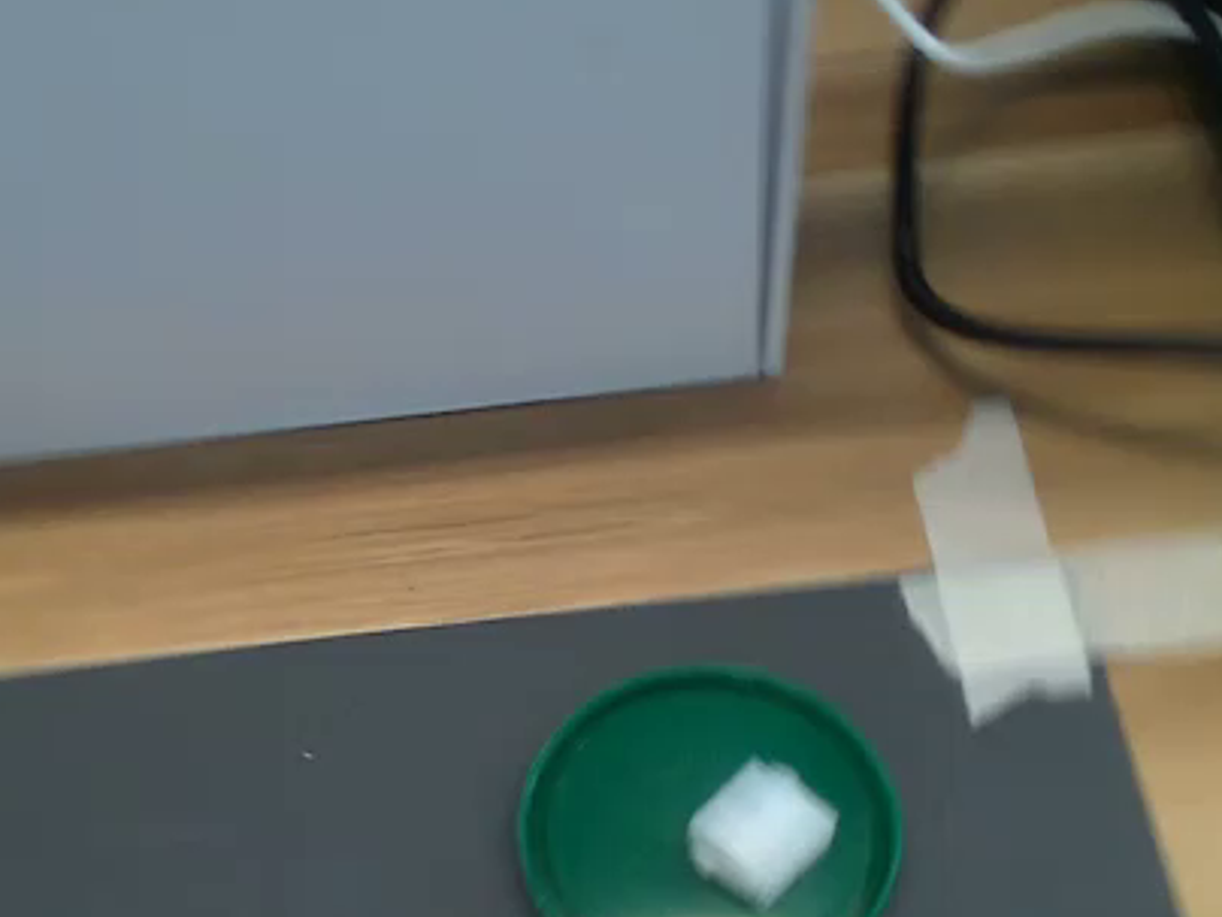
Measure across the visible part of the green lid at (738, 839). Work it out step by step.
Actual span ~ 8.5 cm
Edges: (541, 755), (884, 901)
Apparent span = sqrt((884 - 541)**2 + (901 - 755)**2) = 373 px
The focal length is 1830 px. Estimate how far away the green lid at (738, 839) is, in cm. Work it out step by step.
Distance = focal length * actual span / apparent span = 1830 * 8.5 / 373 = 41.7 cm
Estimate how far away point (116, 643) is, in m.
0.476
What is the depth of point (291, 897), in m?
0.431
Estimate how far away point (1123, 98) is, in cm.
56.0
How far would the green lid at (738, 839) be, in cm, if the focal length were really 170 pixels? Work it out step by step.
Distance = focal length * actual span / apparent span = 170 * 8.5 / 373 = 3.9 cm
